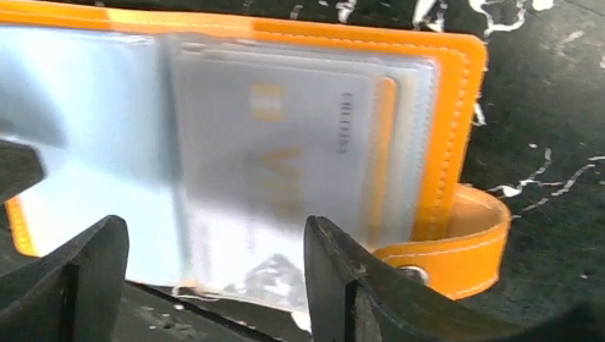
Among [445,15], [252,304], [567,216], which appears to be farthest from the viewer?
[252,304]

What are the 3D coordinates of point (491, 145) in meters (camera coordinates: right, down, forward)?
(0.049, -0.007, 0.146)

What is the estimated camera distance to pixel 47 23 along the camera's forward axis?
0.148 meters

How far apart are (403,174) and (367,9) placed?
45mm

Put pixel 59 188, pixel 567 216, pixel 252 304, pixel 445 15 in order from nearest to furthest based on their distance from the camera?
pixel 445 15
pixel 567 216
pixel 59 188
pixel 252 304

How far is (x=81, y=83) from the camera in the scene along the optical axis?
15.3 centimetres

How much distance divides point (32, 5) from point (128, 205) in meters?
0.069

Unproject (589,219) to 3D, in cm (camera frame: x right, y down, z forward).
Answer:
(7.6, 1.3, 15.1)

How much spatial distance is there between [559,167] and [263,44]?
3.28 inches

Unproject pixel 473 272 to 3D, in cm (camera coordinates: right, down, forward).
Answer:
(4.6, 2.8, 15.1)

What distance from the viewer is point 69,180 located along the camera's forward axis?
0.566ft

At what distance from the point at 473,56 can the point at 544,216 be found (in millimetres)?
52

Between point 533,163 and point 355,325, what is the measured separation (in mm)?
80

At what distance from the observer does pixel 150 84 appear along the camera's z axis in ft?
0.488

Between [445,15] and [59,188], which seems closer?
[445,15]

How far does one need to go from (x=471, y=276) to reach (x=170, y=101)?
97mm

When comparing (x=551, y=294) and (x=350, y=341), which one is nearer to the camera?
(x=350, y=341)

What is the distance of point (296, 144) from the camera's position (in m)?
0.149

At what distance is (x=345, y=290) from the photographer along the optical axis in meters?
0.097

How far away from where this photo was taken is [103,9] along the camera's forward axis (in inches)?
5.71

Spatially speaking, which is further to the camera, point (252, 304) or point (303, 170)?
point (252, 304)

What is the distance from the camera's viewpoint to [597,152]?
141mm

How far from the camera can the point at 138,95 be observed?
15.1cm
